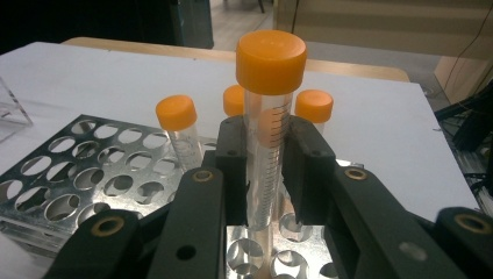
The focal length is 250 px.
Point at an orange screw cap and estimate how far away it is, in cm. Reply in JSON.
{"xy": [233, 95], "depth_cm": 14.5}
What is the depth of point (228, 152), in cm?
8.0
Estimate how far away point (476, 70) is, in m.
1.307
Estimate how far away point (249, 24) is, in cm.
292.1
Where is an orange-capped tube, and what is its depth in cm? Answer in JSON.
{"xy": [314, 105], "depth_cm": 13.8}
